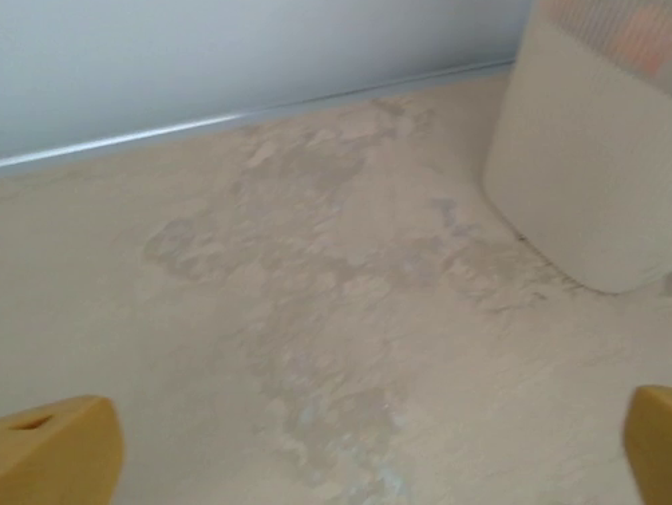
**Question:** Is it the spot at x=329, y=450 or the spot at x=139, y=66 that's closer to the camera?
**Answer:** The spot at x=329, y=450 sits closer.

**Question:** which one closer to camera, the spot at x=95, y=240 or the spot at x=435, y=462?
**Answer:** The spot at x=435, y=462.

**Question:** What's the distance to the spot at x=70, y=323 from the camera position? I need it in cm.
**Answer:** Somewhere near 40.1 centimetres.

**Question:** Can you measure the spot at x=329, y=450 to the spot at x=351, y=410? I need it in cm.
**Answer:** My estimate is 3.2 centimetres.

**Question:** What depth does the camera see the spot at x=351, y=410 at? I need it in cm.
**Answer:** Its depth is about 37.7 centimetres.

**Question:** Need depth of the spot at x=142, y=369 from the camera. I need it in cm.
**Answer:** Maybe 38.3 centimetres.

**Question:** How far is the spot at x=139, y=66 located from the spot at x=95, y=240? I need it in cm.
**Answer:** About 24.3 centimetres.

